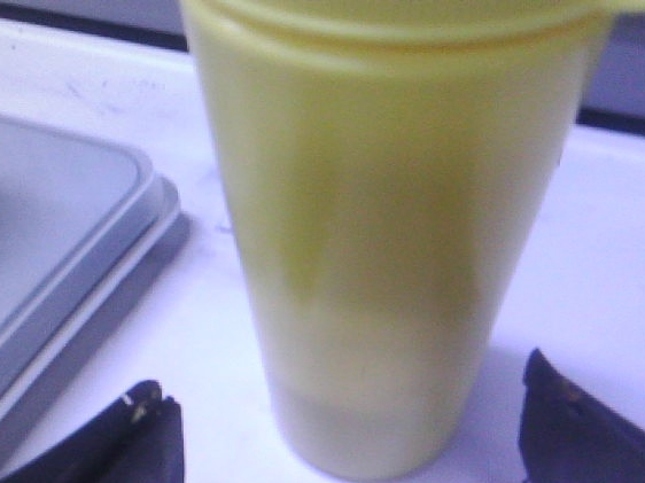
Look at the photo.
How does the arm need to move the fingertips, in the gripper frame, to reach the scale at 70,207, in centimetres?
9.9 cm to the left, 1.8 cm up, 10.0 cm forward
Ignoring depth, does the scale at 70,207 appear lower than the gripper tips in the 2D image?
No
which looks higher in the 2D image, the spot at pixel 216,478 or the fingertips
The fingertips
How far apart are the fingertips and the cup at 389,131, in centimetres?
Around 6.4 cm
